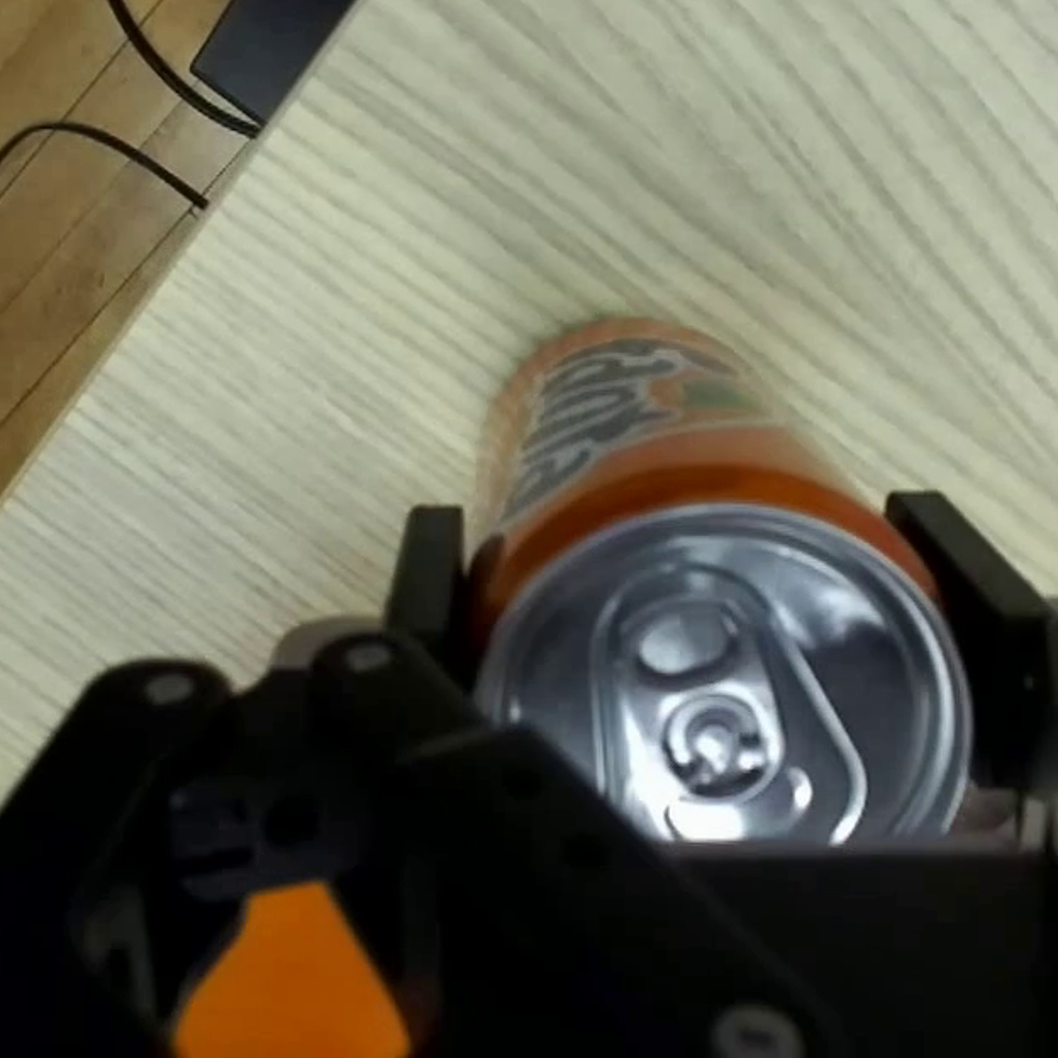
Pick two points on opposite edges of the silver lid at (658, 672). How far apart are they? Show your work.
Actual span ~ 5.3 cm
Opposite edges: (482, 670), (962, 676)
Apparent span = sqrt((962 - 482)**2 + (676 - 670)**2) = 480 px
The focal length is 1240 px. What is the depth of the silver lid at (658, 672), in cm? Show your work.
Depth = focal length * actual span / apparent span = 1240 * 5.3 / 480 = 13.7 cm
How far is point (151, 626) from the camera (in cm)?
25.8
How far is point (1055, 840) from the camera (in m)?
0.097
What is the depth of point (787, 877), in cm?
9.5
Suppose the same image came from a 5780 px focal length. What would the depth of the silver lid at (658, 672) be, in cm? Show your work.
Depth = focal length * actual span / apparent span = 5780 * 5.3 / 480 = 63.8 cm
